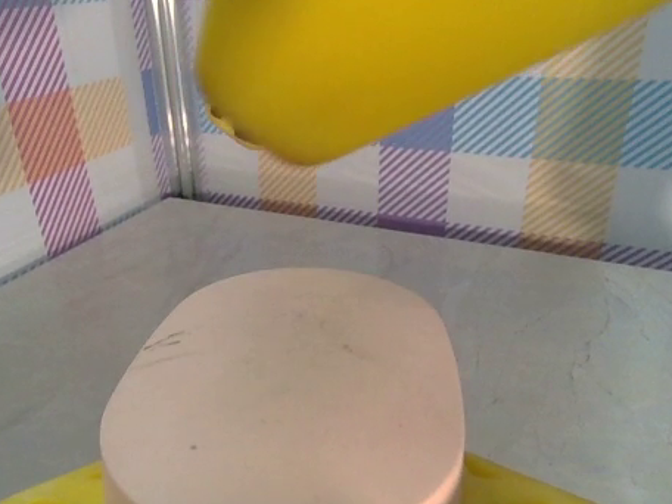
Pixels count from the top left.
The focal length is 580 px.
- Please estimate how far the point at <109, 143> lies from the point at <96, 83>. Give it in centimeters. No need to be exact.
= 8
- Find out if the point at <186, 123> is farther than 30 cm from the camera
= yep
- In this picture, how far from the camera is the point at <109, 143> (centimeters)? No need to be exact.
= 71
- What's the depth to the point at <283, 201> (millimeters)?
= 816
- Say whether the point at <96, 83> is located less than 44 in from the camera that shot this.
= yep
